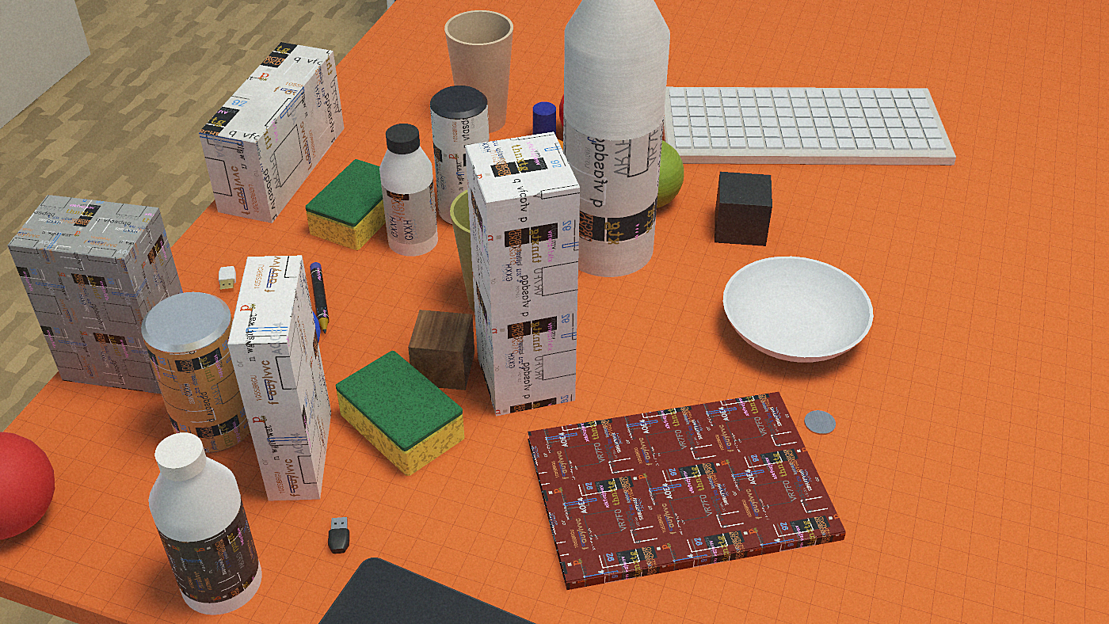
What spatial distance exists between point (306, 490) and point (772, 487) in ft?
1.181

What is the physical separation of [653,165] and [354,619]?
0.465 m

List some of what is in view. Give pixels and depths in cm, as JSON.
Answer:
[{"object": "bottle", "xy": [203, 527], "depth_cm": 78.0}, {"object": "keyboard", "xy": [806, 126], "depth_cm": 126.5}]

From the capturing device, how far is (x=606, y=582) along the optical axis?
2.839ft

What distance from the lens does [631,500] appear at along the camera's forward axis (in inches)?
35.78

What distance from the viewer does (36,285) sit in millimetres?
934

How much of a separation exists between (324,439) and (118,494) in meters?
0.163

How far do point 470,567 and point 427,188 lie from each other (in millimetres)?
375

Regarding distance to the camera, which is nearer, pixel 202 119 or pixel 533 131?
pixel 533 131

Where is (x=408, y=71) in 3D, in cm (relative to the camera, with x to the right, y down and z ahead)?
(-16.9, -27.9, 137.3)

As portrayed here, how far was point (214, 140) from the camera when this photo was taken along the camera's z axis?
3.661 ft

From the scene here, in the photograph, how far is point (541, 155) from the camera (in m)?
0.870

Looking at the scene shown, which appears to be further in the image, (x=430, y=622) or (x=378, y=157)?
(x=378, y=157)

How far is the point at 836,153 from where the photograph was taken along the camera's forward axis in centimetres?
123.4

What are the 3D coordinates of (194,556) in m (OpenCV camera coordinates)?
(-0.242, 0.164, 0.797)

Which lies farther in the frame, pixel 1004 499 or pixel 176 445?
pixel 1004 499

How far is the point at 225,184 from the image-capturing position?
3.777 feet

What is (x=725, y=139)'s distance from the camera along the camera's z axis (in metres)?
1.246
